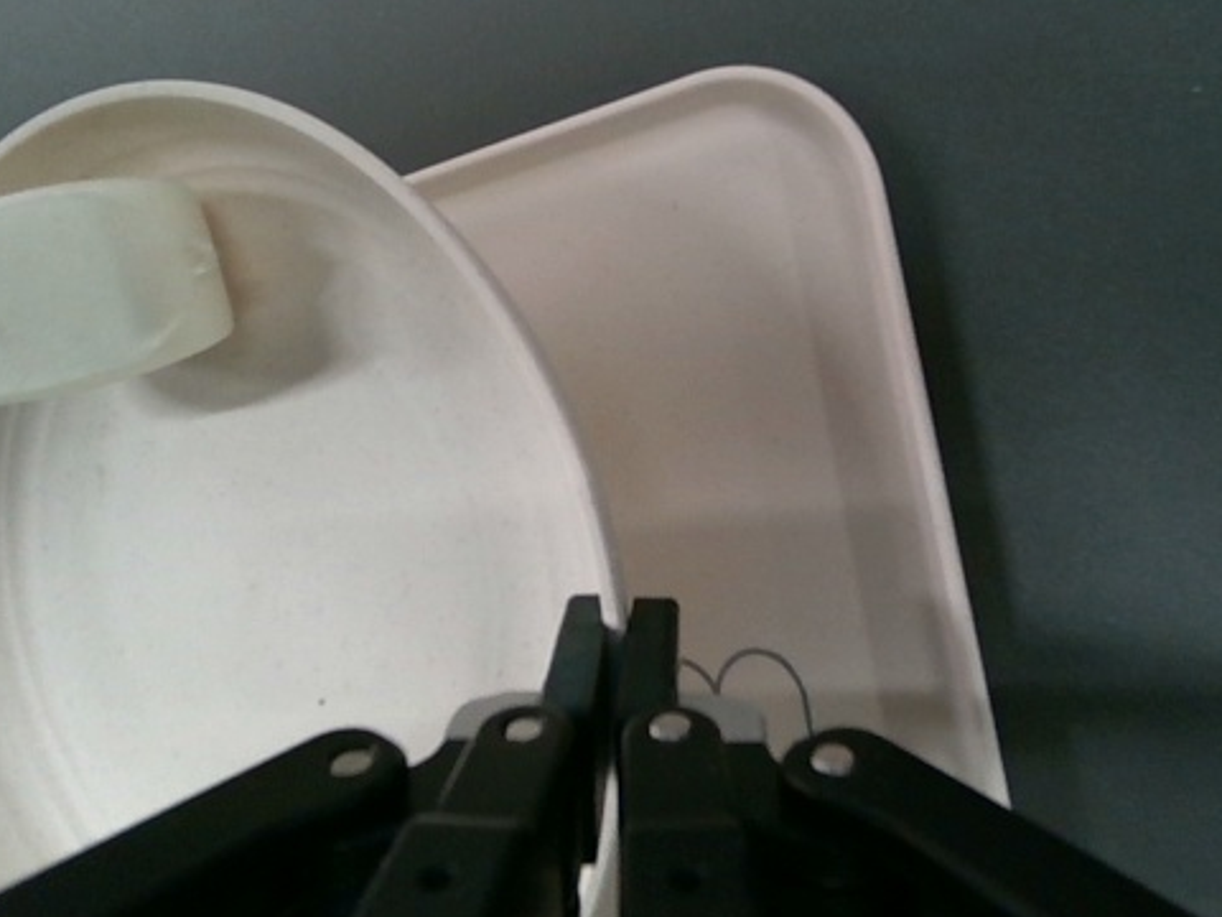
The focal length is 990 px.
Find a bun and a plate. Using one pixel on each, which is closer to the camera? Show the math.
Bun: at (36, 306), depth: about 18.6 cm
Plate: at (227, 574), depth: about 21.4 cm
Depths: 18.6 < 21.4
Closer: bun
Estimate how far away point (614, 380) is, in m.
0.23
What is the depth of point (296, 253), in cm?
18.8
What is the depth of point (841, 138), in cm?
20.8
